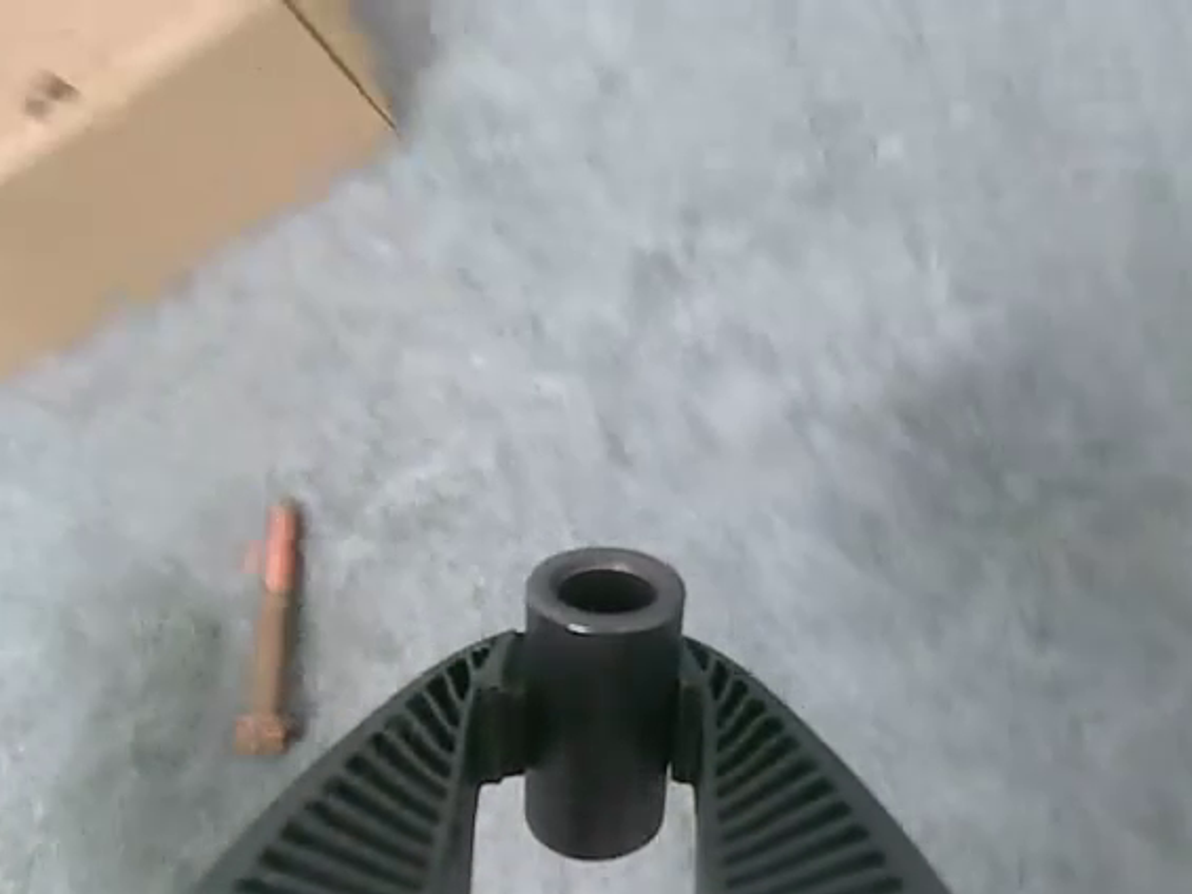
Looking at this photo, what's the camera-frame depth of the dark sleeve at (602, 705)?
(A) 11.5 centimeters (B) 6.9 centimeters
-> (A) 11.5 centimeters
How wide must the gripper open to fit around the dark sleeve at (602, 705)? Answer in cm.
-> 1.8 centimeters.
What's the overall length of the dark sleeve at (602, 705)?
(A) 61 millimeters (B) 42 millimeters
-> (B) 42 millimeters
